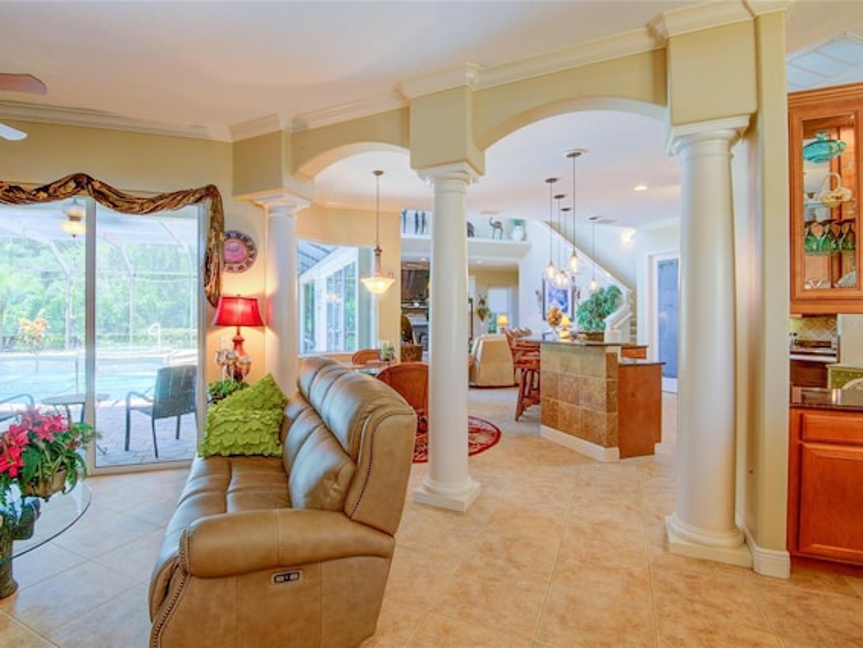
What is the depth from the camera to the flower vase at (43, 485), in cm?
209.2
